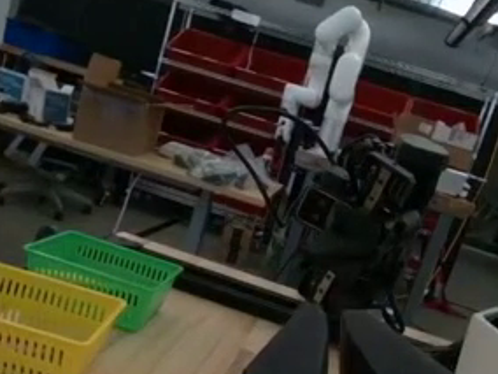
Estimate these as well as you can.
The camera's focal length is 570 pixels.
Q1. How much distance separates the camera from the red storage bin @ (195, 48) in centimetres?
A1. around 460.3cm

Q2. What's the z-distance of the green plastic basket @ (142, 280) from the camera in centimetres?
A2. around 69.3cm

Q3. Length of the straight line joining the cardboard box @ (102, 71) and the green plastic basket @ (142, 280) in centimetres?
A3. around 197.9cm

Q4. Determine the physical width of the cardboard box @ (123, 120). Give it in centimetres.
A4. around 34.9cm

